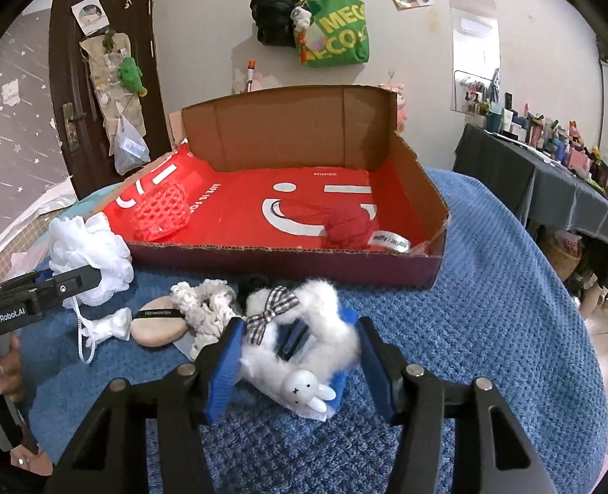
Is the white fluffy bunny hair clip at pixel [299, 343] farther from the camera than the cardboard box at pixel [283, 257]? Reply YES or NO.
NO.
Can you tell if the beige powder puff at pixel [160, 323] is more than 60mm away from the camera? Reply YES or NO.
YES.
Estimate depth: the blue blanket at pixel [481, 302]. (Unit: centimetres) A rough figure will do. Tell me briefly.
In this image, the depth of the blue blanket at pixel [481, 302] is roughly 16cm.
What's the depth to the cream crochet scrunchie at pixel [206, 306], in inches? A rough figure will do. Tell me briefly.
In this image, the depth of the cream crochet scrunchie at pixel [206, 306] is roughly 6in.
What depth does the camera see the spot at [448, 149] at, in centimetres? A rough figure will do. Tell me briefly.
The spot at [448, 149] appears at a camera distance of 112cm.
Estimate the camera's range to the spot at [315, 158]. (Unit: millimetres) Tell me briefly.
From where the picture was taken, the spot at [315, 158] is about 384mm away.
